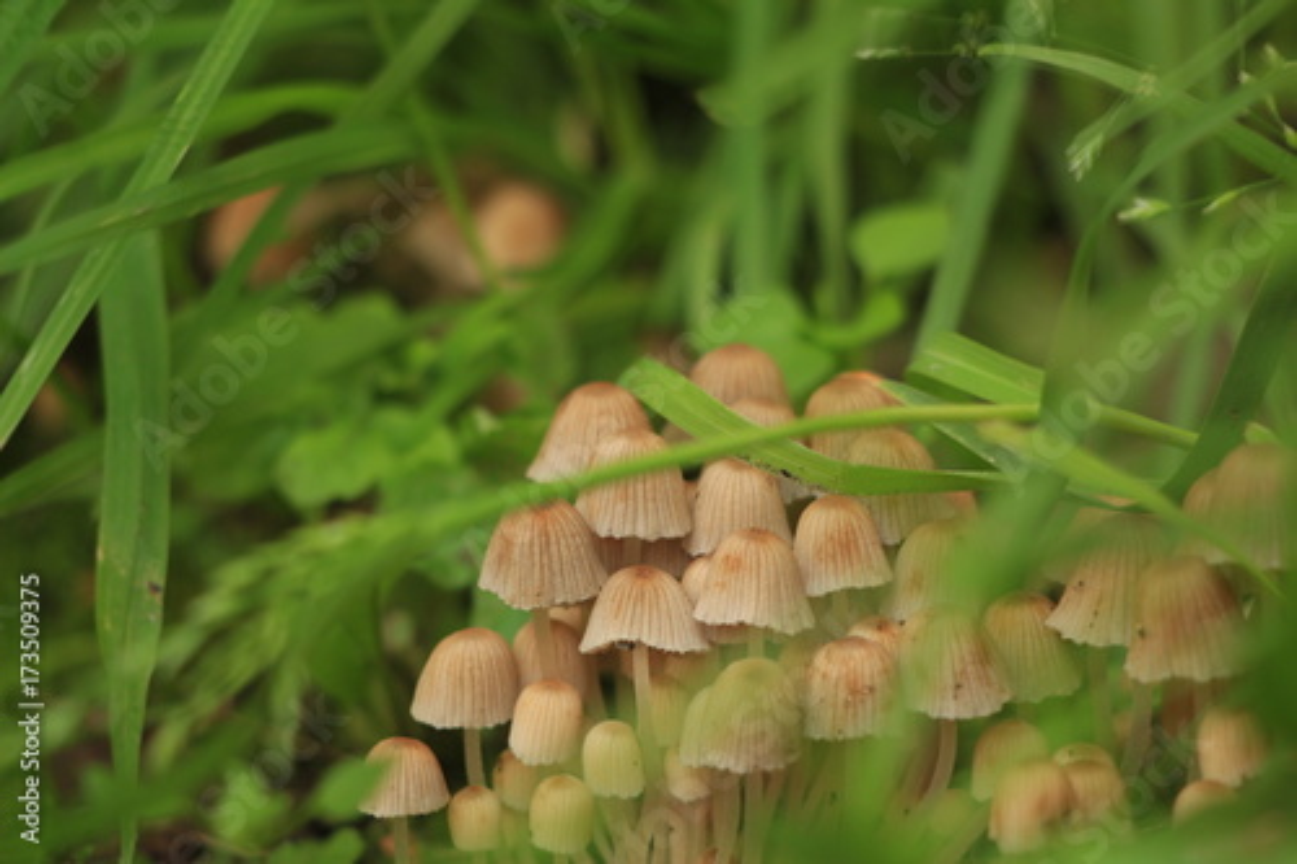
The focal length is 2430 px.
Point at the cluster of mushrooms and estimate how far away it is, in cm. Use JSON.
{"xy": [823, 649], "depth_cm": 19.6}
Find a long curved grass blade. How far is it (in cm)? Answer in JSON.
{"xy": [789, 452], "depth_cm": 20.3}
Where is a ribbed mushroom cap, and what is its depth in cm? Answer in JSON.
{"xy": [1106, 579], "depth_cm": 19.5}
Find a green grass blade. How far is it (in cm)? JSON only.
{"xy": [133, 502], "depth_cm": 22.5}
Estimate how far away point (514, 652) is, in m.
0.213
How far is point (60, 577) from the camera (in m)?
0.287
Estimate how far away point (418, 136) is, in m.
0.295
